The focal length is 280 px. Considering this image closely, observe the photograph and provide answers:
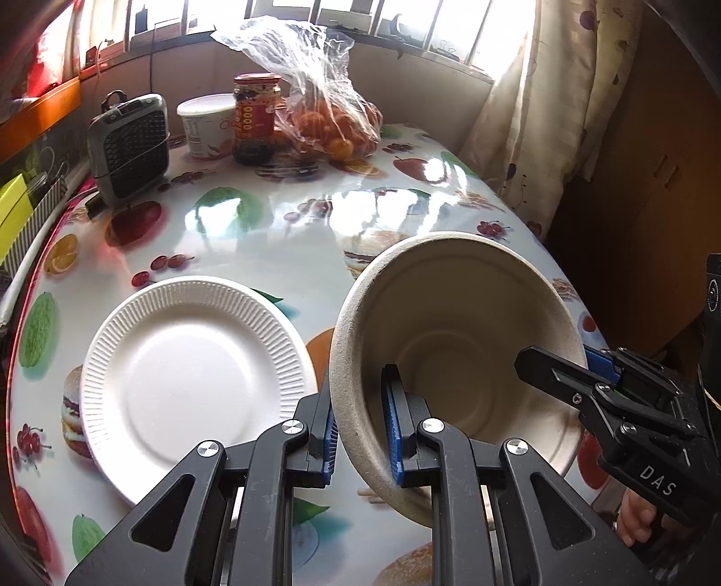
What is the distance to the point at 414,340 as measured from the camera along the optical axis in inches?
5.61

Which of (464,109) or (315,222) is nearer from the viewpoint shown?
(315,222)

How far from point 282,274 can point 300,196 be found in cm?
13.0

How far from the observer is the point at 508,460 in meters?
0.060

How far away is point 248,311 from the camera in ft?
0.608

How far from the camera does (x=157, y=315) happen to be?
16.6cm

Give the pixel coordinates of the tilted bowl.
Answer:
(454, 325)

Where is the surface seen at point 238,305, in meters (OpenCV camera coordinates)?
(-0.086, 0.003, 0.185)

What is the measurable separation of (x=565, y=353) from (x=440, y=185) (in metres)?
0.366

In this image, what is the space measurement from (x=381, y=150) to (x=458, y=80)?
0.385m

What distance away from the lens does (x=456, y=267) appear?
0.132 metres

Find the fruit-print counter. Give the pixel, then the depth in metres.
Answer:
(279, 235), 0.269 metres

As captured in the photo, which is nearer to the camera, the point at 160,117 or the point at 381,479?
the point at 381,479

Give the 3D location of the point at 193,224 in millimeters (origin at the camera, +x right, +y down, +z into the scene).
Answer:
(-182, -85, 256)

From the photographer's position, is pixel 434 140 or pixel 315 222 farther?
pixel 434 140

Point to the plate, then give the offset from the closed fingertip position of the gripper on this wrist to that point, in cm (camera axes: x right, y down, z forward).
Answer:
(189, 388), offset (-11.1, 2.2, 2.1)

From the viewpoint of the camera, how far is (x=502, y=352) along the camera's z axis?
5.62 inches

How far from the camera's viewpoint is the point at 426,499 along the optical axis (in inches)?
2.79

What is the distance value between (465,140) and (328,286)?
714 millimetres

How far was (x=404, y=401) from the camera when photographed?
3.61 inches
